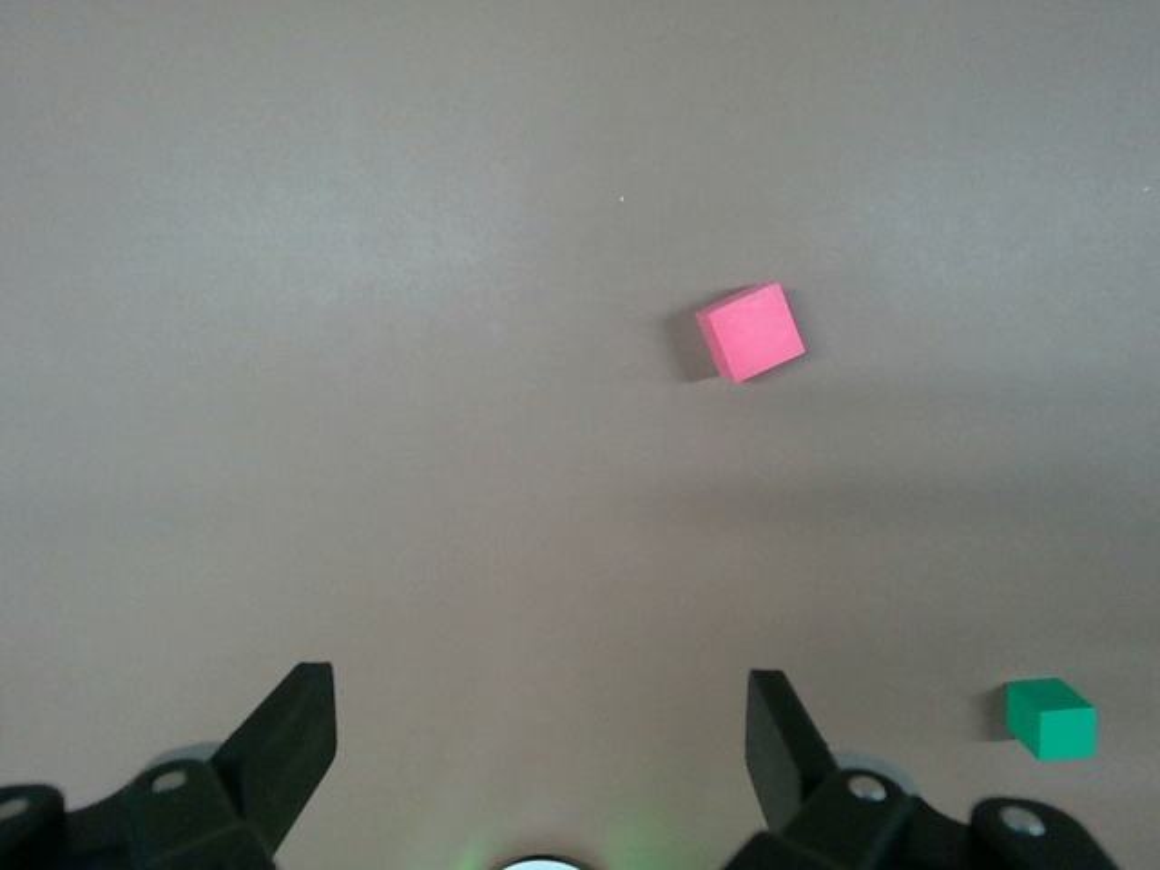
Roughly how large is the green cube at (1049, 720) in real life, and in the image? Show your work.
Real span ≈ 7.3 cm
Opposite edges: (1049, 678), (1049, 760)
Apparent span = 760 − 678 = 82 px
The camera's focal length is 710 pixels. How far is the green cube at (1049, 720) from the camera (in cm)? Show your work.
Distance from the camera = focal length × real span ÷ apparent span = 710 × 7.3 ÷ 82 = 63.2 cm
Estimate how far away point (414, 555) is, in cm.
64.1
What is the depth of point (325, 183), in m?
0.578
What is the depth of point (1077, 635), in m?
0.655
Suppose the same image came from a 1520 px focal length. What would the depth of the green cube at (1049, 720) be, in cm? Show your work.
Distance from the camera = focal length × real span ÷ apparent span = 1520 × 7.3 ÷ 82 = 135.3 cm
